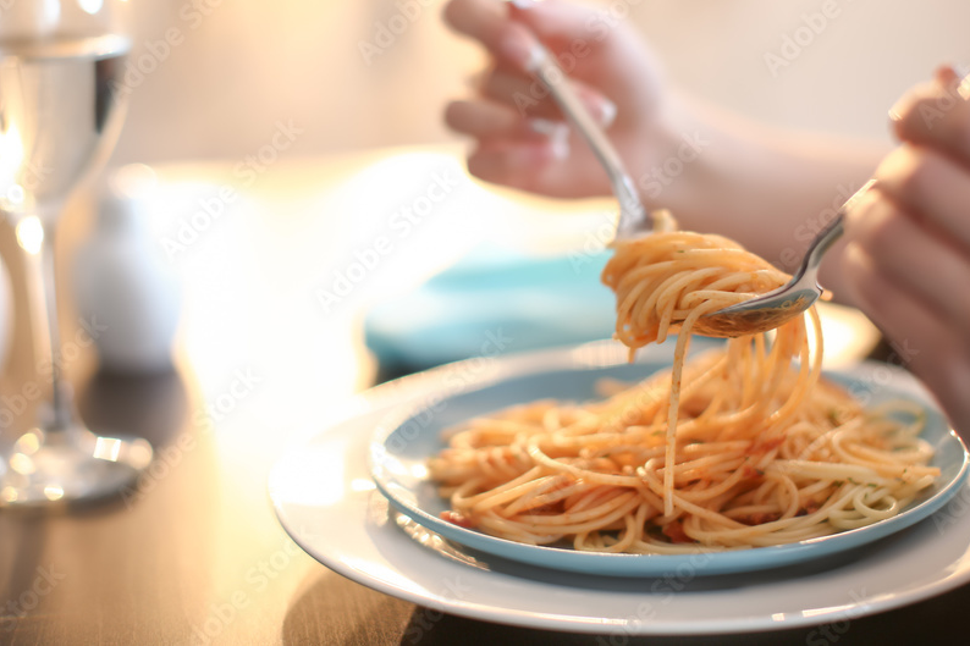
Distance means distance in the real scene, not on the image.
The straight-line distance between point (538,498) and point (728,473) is 69 millimeters.
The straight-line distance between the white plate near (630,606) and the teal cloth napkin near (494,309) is 312 millimeters.
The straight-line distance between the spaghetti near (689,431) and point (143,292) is 287 millimeters.
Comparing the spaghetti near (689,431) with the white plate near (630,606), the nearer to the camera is the white plate.
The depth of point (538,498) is 623 millimeters.
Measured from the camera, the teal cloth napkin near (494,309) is 829 millimeters away.
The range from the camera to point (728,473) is 625 millimeters.
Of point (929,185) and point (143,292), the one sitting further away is point (143,292).
